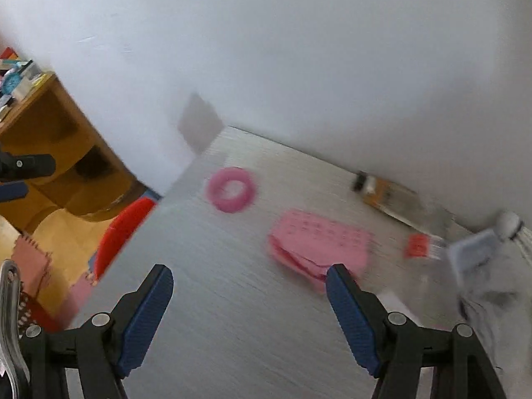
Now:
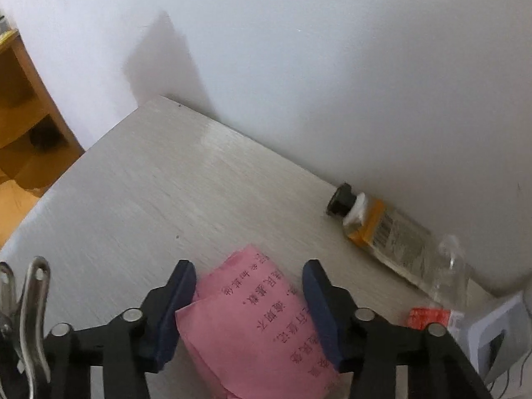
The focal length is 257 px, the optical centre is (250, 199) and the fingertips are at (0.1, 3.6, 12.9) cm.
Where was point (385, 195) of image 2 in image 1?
[385, 175]
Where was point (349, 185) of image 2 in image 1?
[362, 172]
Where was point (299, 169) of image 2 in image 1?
[325, 163]
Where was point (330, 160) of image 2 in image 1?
[346, 156]
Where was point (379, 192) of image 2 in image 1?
[381, 173]
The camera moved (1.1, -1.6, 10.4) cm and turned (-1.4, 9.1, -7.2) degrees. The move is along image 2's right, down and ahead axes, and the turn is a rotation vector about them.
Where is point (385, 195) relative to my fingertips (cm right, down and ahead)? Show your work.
Same point in image 1: (385, 175)
Lens distortion: too large to triangulate
Depth ≈ 13.9 cm
Right of the camera ≈ 8.1 cm
Down from the camera ≈ -0.2 cm
Offset = (right, down, depth) - fingertips = (8.1, -0.2, 13.9) - (0.1, 3.6, 12.9) = (8.0, -3.8, 1.0) cm
Would the fingertips close on that exact spot? no
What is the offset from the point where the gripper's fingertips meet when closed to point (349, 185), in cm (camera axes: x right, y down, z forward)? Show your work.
Same point in image 1: (362, 172)
Lens distortion: too large to triangulate
Depth ≈ 14.1 cm
Right of the camera ≈ 5.7 cm
Down from the camera ≈ -0.8 cm
Offset = (right, down, depth) - fingertips = (5.7, -0.8, 14.1) - (0.1, 3.6, 12.9) = (5.6, -4.4, 1.2) cm
Would the fingertips close on that exact spot? no
